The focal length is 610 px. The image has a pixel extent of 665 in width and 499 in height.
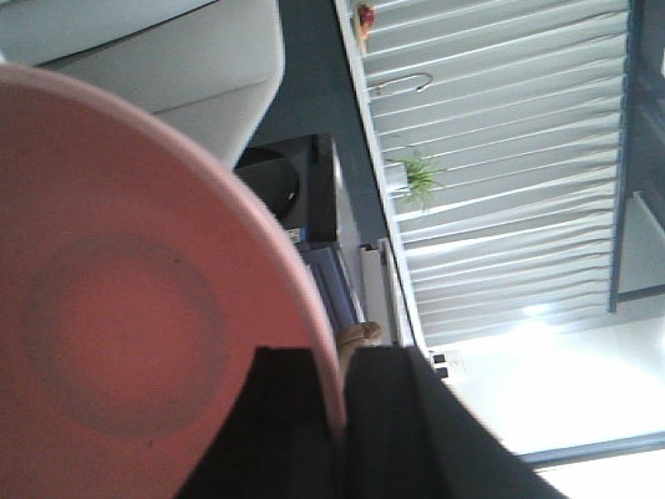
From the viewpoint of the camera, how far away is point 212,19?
1.11 meters

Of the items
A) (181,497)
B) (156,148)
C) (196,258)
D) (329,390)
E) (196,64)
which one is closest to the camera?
(181,497)

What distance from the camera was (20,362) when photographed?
0.16 metres

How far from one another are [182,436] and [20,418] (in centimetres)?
4.0

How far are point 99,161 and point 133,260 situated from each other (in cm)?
2.8

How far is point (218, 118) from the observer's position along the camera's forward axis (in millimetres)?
1113

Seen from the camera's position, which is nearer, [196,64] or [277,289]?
[277,289]

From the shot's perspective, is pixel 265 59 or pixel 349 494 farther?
pixel 265 59

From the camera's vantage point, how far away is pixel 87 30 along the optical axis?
110.9 centimetres

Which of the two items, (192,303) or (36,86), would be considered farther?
(192,303)

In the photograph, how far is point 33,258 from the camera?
151 millimetres

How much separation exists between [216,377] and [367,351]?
0.198ft

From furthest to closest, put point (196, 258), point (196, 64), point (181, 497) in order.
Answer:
1. point (196, 64)
2. point (196, 258)
3. point (181, 497)

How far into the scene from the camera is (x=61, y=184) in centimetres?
14.0

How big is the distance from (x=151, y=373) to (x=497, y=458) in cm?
10.4

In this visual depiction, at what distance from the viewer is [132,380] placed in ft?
0.52

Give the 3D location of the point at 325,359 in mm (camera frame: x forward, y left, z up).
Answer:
(100, 1, -18)

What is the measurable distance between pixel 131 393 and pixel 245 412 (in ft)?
0.26

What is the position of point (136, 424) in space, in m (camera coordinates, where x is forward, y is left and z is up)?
(0.158, 0.050, -0.045)

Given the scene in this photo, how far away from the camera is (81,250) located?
0.497ft

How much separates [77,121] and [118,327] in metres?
0.06

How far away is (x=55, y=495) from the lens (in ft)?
0.50

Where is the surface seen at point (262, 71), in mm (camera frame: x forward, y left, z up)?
(1144, 133, 337)
